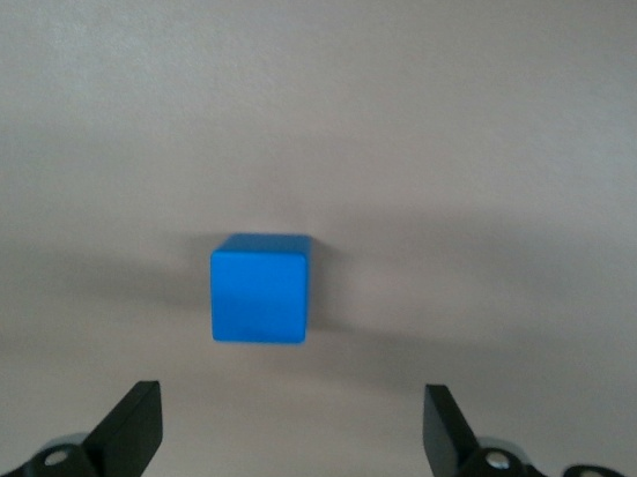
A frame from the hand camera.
Question: the depth at the surface at 259,199? Reply in plain English.
Answer: The range from the camera to the surface at 259,199 is 0.262m.

Question: If I'm looking through this camera, how far away is the surface at 412,325? Reply in plain English.
Answer: The camera's distance to the surface at 412,325 comes out to 0.276m.

Question: Check if the surface at 21,315 is closer to camera than the surface at 128,12. Answer yes or no.
Answer: No

Question: What's the range from the camera to the surface at 636,372? Reply in plain English.
Answer: The surface at 636,372 has a depth from the camera of 0.279m.

